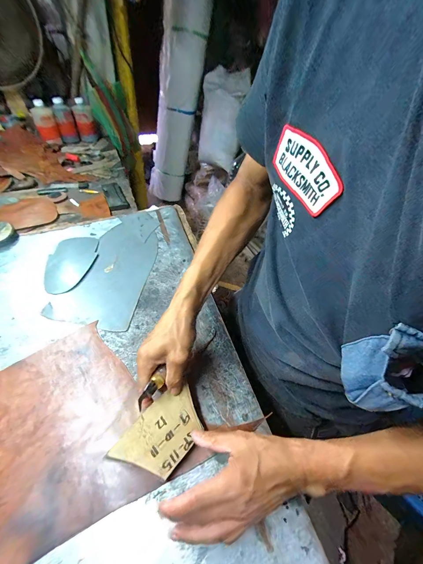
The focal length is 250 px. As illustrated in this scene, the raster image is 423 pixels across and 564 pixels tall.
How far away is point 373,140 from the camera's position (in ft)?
0.537

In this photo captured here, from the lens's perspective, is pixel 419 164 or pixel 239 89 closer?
pixel 419 164

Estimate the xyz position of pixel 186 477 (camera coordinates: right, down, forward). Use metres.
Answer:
(-0.031, 0.247, 0.310)

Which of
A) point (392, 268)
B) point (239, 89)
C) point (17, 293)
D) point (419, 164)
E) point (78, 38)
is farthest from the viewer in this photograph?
point (239, 89)

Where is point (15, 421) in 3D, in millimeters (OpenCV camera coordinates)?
(-271, 193, 340)

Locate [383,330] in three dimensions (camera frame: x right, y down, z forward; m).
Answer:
(0.136, 0.039, 0.195)

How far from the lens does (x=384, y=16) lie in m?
0.148

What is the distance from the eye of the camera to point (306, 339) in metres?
0.283

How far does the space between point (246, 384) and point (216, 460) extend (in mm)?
109

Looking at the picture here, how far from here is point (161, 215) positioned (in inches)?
25.55

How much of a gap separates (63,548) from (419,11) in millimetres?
527

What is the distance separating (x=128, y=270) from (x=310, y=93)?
0.441 meters

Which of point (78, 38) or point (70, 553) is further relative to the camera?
point (78, 38)

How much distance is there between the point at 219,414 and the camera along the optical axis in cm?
35.8

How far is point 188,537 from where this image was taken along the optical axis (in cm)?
26.0

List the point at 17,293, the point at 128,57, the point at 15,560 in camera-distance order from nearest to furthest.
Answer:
the point at 15,560 < the point at 17,293 < the point at 128,57

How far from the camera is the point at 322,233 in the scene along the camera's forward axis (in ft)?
0.747

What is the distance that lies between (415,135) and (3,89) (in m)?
1.523

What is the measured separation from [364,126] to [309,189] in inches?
2.38

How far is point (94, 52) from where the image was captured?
994mm

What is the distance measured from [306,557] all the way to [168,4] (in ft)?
8.359

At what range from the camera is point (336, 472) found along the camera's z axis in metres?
0.251

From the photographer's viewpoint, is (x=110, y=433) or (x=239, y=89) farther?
(x=239, y=89)
